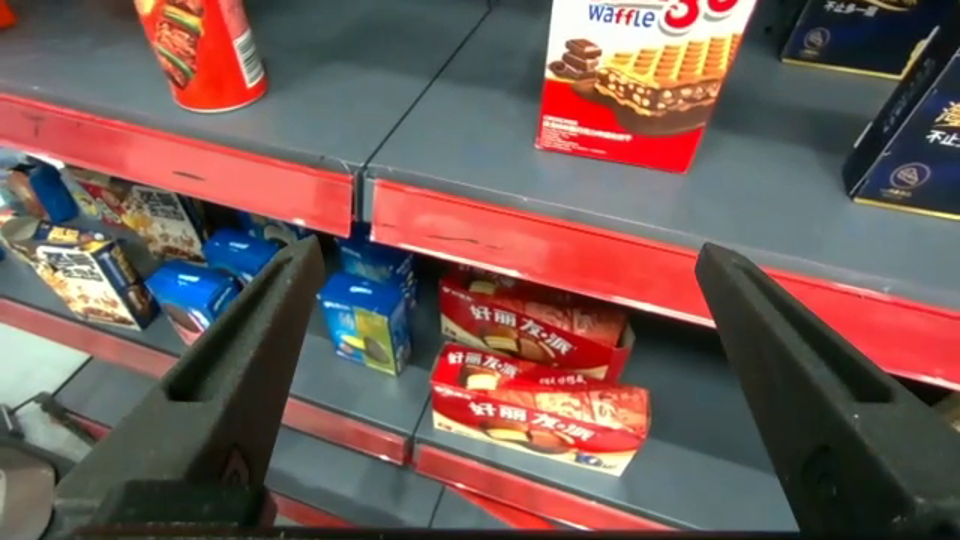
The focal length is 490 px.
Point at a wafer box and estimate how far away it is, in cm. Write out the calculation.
Location: (638, 68)
Endpoints: (545, 68), (720, 87)
Size in pixels = sqrt((720 - 545)**2 + (87 - 68)**2) = 176 px
Actual size ~ 9.8 cm
Distance = focal length * actual size / size in pixels = 490 * 9.8 / 176 = 27.3 cm
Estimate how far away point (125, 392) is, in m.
1.04
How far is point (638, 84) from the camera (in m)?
0.28
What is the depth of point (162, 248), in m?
0.77
